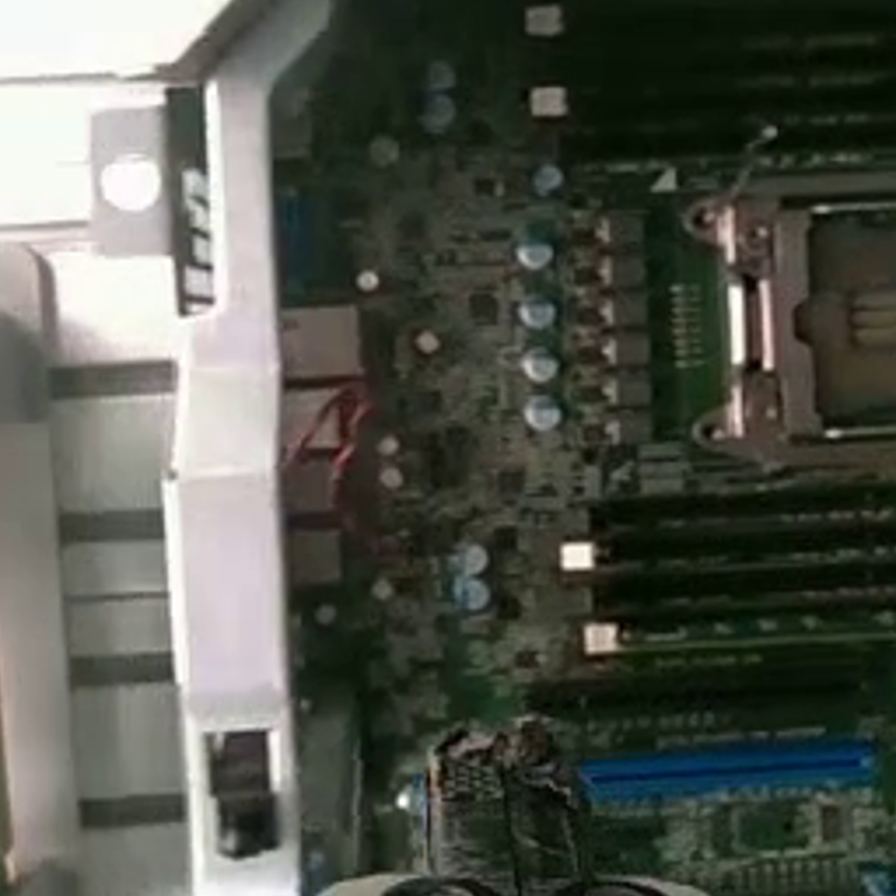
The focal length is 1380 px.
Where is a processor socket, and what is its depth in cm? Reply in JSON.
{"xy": [887, 295], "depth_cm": 36.0}
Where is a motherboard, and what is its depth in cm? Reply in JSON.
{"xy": [841, 421], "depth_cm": 36.0}
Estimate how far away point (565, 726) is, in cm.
36.3
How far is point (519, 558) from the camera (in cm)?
36.1
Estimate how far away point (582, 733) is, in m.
0.363
